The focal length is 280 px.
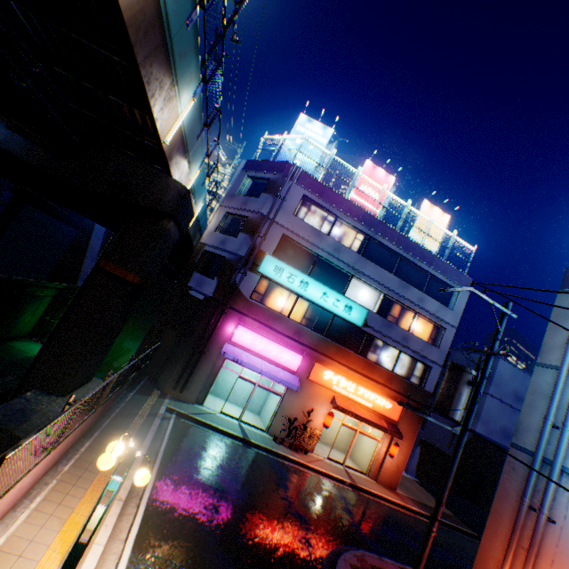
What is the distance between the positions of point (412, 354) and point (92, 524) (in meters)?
19.0

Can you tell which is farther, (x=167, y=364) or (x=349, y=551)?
(x=167, y=364)

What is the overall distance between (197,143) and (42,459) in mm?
11797

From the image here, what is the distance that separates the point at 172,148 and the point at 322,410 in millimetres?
16435

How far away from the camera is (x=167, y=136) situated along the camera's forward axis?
924 cm

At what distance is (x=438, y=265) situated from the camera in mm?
20766

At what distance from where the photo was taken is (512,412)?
2220 cm

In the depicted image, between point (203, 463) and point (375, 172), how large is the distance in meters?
21.6

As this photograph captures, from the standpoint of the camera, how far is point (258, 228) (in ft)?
57.8

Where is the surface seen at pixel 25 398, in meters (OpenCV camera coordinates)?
(-8.79, 3.87, 9.65)

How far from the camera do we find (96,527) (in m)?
5.31

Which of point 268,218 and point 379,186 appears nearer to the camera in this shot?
point 268,218

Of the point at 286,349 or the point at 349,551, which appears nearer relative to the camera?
the point at 349,551

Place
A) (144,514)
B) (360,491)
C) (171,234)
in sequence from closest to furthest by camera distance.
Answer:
(144,514) < (171,234) < (360,491)

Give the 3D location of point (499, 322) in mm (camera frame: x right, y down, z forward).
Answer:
(7323, 1289, 9703)

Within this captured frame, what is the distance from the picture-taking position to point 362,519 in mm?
12992

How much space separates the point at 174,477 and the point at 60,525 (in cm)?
398

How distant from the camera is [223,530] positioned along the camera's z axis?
8.25 m

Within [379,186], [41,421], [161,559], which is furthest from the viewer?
[379,186]

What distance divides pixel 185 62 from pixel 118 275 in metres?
7.80

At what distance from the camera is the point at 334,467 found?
1728cm

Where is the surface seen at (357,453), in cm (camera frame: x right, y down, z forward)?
(529, 1222, 2053)

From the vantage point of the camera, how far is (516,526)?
8.43 m
